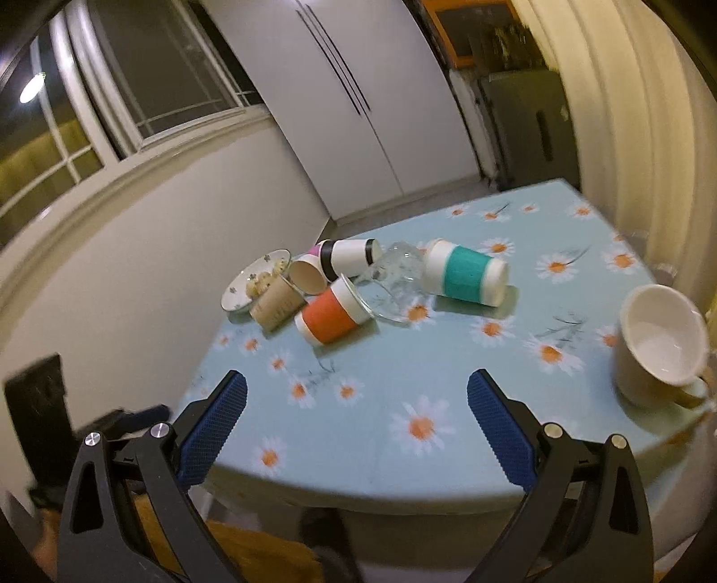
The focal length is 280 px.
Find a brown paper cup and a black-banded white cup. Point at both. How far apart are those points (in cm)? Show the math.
Brown paper cup: pixel (278, 302), depth ≈ 45.2 cm
Black-banded white cup: pixel (349, 255), depth ≈ 44.1 cm
Offset in the image plane ≈ 14.2 cm
Depth offset = 45.2 - 44.1 = 1.1 cm
Total distance = √(offset in the image plane² + depth offset²) = √(14.2² + 1.1²) = 14.2 cm
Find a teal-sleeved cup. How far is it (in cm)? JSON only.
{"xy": [465, 274], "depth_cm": 28.7}
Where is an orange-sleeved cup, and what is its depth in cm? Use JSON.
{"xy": [334, 316], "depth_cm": 35.4}
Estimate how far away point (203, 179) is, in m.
0.903
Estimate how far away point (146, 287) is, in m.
0.650
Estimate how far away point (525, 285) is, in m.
0.296
